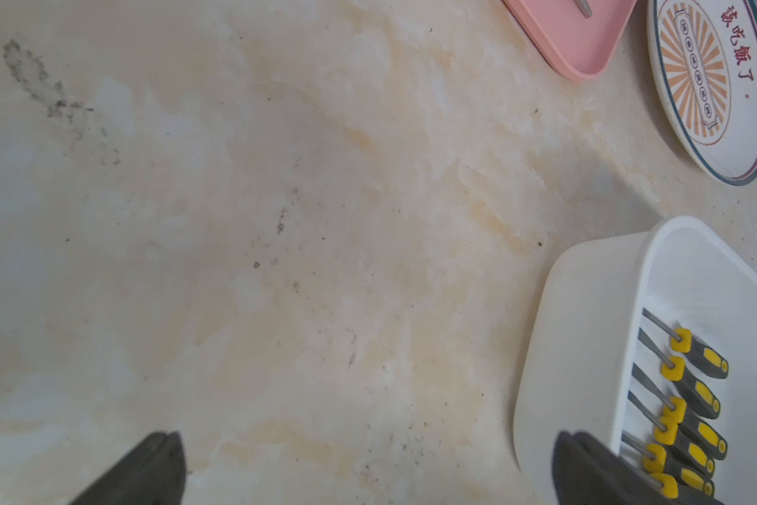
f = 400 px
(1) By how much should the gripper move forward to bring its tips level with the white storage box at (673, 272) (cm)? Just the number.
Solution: 14.0
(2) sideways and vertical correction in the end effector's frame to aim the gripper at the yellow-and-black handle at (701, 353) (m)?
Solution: right: 0.253 and down: 0.128
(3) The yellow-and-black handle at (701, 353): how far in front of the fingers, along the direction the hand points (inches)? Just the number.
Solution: 5.9
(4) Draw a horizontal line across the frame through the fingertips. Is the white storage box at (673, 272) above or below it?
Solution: above
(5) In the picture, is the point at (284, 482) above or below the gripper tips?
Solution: below
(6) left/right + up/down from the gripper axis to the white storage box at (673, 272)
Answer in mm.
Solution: right: 199 and down: 55
